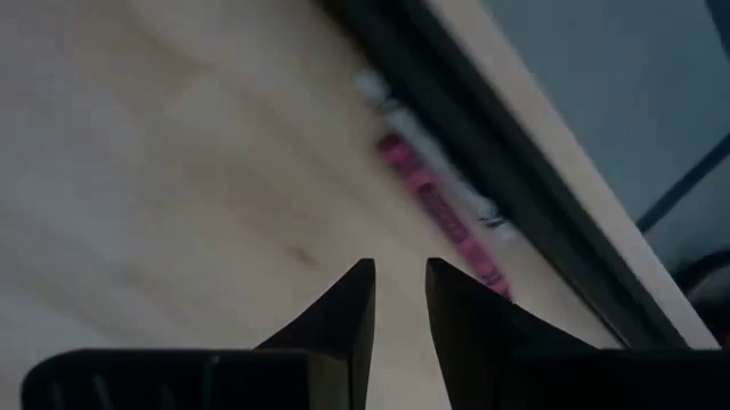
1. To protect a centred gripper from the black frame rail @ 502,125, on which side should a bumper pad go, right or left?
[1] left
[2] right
2
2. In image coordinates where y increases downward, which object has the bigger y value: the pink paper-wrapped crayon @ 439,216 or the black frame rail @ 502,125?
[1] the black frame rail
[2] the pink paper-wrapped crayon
2
